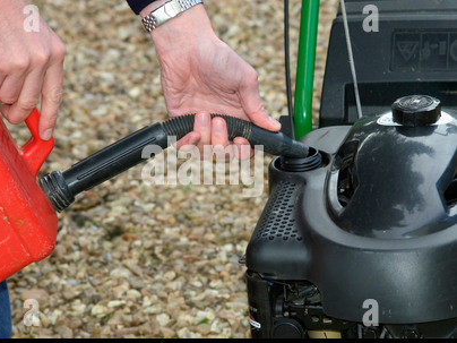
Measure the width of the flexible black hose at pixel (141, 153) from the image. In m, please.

0.032 m.

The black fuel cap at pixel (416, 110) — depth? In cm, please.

140.9 cm.

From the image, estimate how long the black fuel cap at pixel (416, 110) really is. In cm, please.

5.4 cm.

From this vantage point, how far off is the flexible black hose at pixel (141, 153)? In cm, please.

143.4 cm.

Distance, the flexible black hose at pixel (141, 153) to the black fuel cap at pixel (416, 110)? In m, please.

0.309 m.

